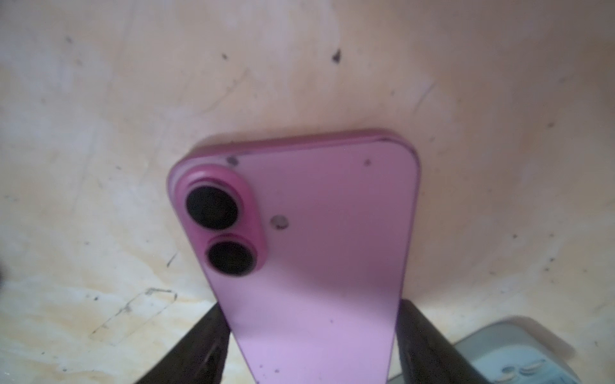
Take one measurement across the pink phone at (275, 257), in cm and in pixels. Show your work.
Real size ≈ 7.0 cm
Endpoints: (196, 257), (407, 257)
Apparent size = 407 - 196 = 211 px
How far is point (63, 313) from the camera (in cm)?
9.4
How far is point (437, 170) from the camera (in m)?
0.07
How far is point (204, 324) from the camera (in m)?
0.08
